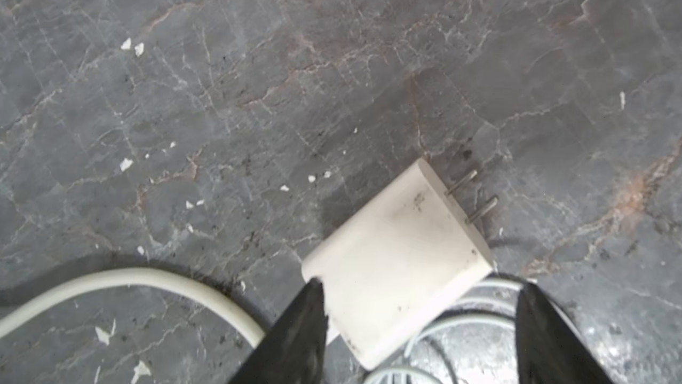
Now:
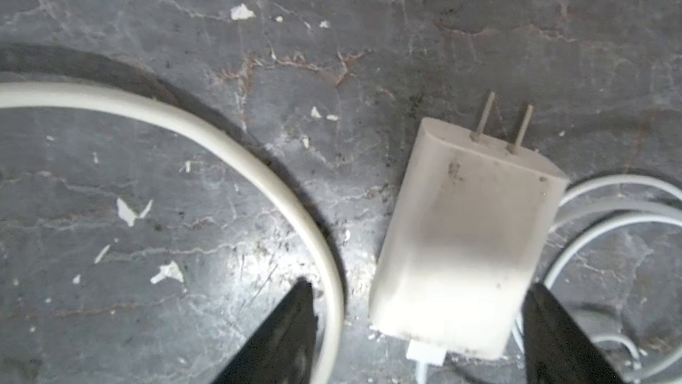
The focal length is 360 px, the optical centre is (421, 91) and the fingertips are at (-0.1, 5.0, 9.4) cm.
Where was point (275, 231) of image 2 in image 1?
[194, 306]
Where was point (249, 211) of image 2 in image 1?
[173, 298]
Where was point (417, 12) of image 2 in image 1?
[222, 104]
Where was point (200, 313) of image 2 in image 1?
out of view
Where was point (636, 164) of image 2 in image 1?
[424, 121]
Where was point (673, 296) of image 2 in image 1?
[525, 214]
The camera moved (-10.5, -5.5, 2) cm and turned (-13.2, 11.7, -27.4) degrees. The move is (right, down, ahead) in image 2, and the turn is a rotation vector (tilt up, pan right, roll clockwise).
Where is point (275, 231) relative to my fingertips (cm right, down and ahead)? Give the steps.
Same point in image 1: (194, 306)
Lens distortion: small
With the camera's turn undone = (194, 306) rotated by (13.2, -11.7, 27.4) degrees = (32, 82)
Shift in x = 32 - 275 = -243 px
Pixels from centre = 32 - 421 = -389 px
Depth = (focal length * move right - pixels from centre * move ahead) / shift = (360 * (-10.5) - (-389) * 2) / (-243) = (-3780 - (-778)) / (-243) = -3002 / (-243) = 12.4 cm
Right of the camera ≈ -5.0 cm
Down from the camera ≈ 4.5 cm
Offset = (right, down, depth) - fingertips = (-5.0, 4.5, 12.4) - (-0.1, 5.0, 9.4) = (-4.9, -0.5, 3.0) cm
Between the fingers? no
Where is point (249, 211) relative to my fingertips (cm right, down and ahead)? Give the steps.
Same point in image 1: (173, 298)
Lens distortion: small
With the camera's turn undone = (173, 298) rotated by (13.2, -11.7, 27.4) degrees = (8, 64)
Shift in x = 8 - 249 = -241 px
Pixels from centre = 8 - 421 = -413 px
Depth = (focal length * move right - pixels from centre * move ahead) / shift = (360 * (-10.5) - (-413) * 2) / (-241) = (-3780 - (-826)) / (-241) = -2954 / (-241) = 12.3 cm
Right of the camera ≈ -5.8 cm
Down from the camera ≈ 3.8 cm
Offset = (right, down, depth) - fingertips = (-5.8, 3.8, 12.3) - (-0.1, 5.0, 9.4) = (-5.7, -1.2, 2.9) cm
Between the fingers? no
